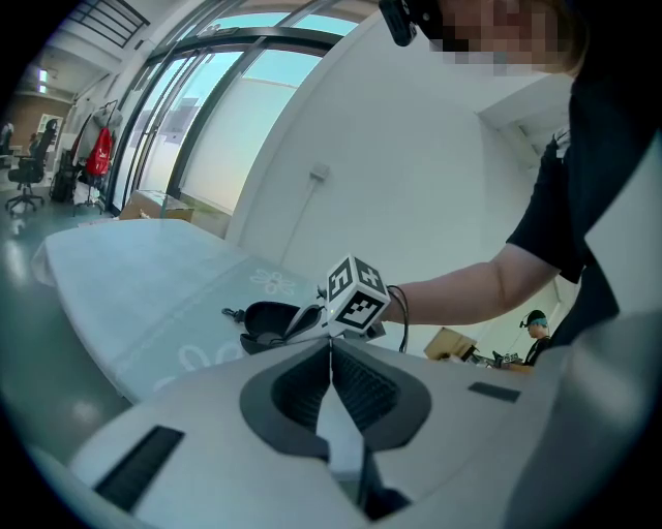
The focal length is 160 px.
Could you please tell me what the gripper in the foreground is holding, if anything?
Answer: Nothing that can be clearly seen.
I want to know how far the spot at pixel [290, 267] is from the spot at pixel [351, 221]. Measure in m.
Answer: 0.452 metres
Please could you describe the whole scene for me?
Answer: A person in a dark short-sleeved top leans over a table with a pale, flower-patterned cover, where a black object lies near a cube with black-and-white markers. Dark gripper jaws fill the foreground. Behind are a white wall, tall arched windows, an office chair, a red item hanging on a rack, and another person wearing a cap or headgear on the right.
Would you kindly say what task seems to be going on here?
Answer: A person seems to be handling a dark object on a table using hand-held gripper equipment.
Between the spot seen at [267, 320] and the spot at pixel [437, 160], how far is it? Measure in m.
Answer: 1.213 metres
